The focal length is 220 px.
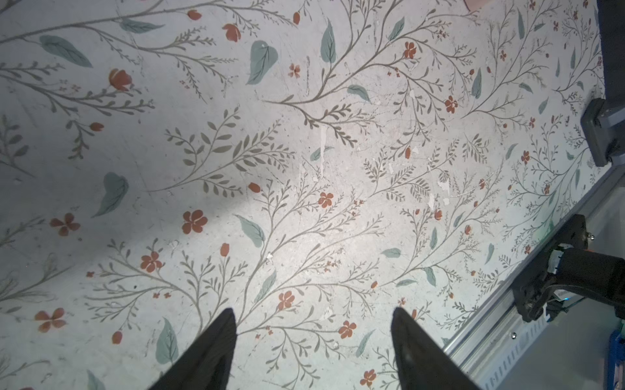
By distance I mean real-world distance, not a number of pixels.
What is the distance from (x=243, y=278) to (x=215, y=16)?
0.587ft

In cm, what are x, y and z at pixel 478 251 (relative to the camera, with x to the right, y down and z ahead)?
(21.5, 6.9, 28.3)

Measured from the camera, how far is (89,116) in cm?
13.0

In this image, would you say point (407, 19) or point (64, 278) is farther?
point (407, 19)

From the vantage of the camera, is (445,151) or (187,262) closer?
(187,262)

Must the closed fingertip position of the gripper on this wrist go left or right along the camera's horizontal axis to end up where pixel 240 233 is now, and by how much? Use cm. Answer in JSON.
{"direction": "left", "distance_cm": 5.6}

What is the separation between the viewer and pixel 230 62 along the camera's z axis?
0.157 m

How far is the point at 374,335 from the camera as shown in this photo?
228mm

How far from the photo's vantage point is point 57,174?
12.7 cm

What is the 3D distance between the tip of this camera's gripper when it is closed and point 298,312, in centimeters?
10.9

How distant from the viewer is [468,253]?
27.6cm

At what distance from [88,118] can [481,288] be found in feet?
1.391

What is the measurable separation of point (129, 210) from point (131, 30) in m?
0.105

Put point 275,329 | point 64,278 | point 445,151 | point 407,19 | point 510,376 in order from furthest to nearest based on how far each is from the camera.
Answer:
point 510,376 > point 445,151 > point 407,19 > point 275,329 > point 64,278

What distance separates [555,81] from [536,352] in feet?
1.297

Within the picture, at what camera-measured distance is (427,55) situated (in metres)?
0.226

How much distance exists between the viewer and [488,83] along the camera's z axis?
26.5 centimetres

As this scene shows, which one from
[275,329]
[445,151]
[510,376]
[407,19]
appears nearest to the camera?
[275,329]

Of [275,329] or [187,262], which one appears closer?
[187,262]

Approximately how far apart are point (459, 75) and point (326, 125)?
17.7cm

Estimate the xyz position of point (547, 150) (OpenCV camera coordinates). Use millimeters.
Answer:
(351, -62, 326)

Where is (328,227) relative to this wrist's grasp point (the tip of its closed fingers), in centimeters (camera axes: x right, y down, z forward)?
(1.4, -2.3, 10.3)

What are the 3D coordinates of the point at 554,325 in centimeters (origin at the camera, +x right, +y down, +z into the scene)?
(40.9, 20.8, 36.9)

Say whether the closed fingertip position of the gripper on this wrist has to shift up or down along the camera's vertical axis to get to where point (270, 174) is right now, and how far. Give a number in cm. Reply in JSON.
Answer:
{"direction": "up", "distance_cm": 6.6}

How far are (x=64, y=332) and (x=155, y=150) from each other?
0.118m

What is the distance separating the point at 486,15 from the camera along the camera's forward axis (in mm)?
254

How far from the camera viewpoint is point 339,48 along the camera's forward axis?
0.617 feet
